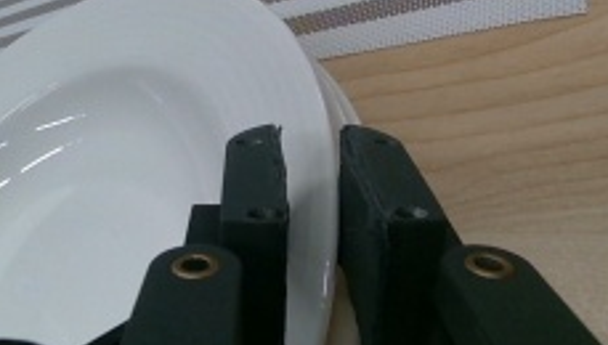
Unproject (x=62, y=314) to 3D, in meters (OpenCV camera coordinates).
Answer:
(-0.076, 0.044, 0.178)

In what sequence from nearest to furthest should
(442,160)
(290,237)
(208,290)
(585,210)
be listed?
(208,290)
(290,237)
(585,210)
(442,160)

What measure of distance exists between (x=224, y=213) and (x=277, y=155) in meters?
0.019

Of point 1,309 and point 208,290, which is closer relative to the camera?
point 208,290

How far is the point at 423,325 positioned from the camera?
0.261 ft

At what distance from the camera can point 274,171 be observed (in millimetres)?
88

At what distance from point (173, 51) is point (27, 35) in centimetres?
7.7

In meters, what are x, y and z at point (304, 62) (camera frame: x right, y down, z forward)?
(0.000, -0.024, 0.124)

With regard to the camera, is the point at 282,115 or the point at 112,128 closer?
the point at 282,115

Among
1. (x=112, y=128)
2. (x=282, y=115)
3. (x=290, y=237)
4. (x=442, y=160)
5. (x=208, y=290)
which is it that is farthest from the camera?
(x=112, y=128)

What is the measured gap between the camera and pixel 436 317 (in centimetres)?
7.7

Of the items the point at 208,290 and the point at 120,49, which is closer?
the point at 208,290

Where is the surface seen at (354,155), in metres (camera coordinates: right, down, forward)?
(0.008, -0.003, 0.094)

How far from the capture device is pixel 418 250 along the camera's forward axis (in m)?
0.076

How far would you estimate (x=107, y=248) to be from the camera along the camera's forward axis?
180 mm

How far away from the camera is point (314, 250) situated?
9.2 centimetres

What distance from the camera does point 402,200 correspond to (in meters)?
0.080

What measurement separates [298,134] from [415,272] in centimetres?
4.2

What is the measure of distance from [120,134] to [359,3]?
102mm

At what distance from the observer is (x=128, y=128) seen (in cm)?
18.8

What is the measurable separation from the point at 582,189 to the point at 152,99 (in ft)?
0.404

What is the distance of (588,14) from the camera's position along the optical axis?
172 millimetres

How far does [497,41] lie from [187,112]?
98 mm
